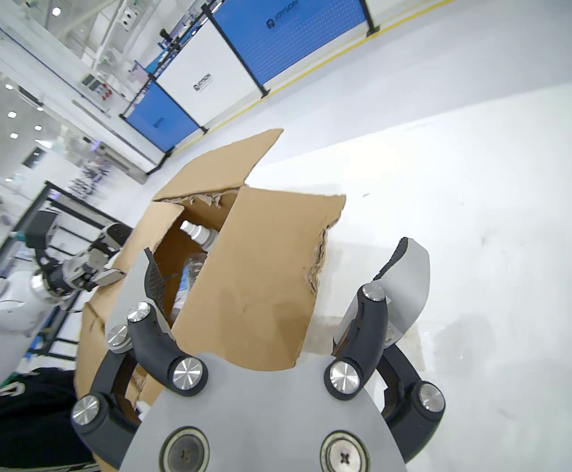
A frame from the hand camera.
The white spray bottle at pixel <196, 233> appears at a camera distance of 35.2 cm.
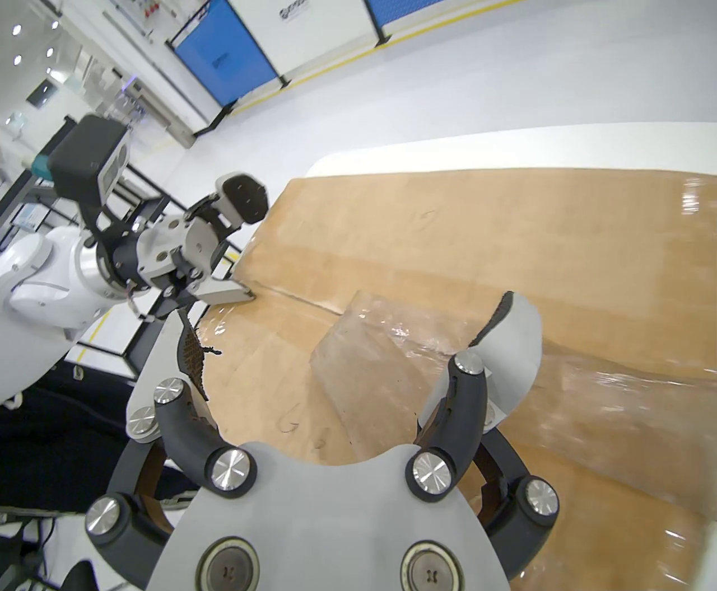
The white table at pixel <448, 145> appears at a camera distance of 42.7 cm.
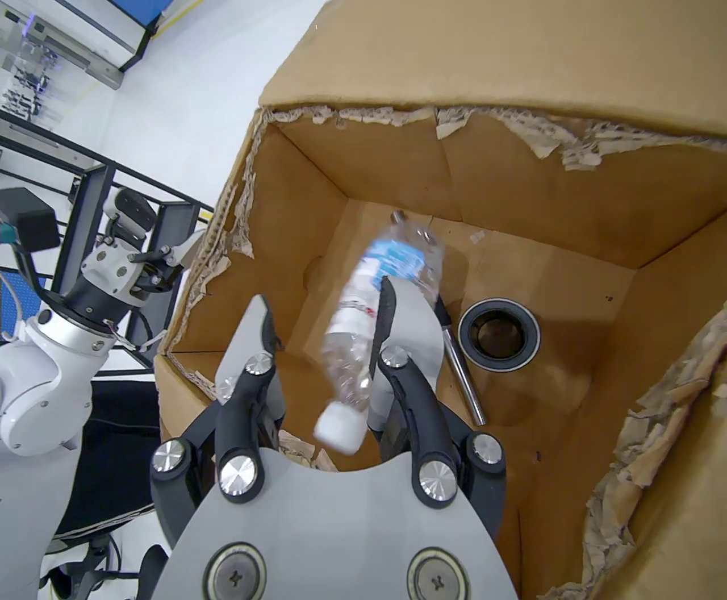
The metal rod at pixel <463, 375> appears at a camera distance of 25.8 cm.
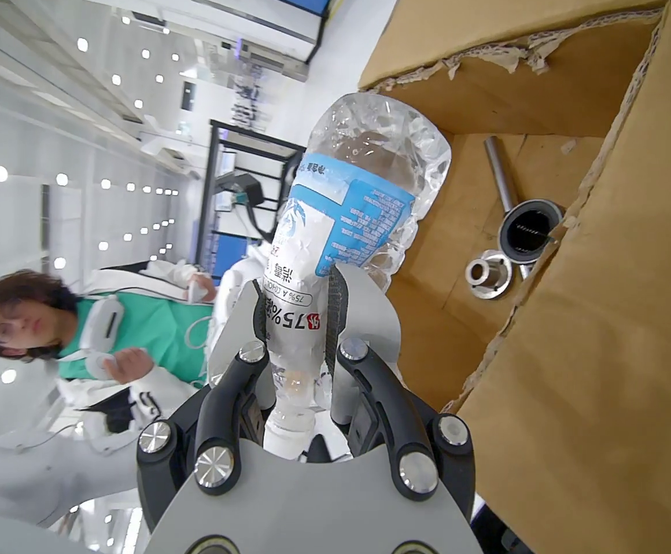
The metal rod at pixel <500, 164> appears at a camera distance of 32.2 cm.
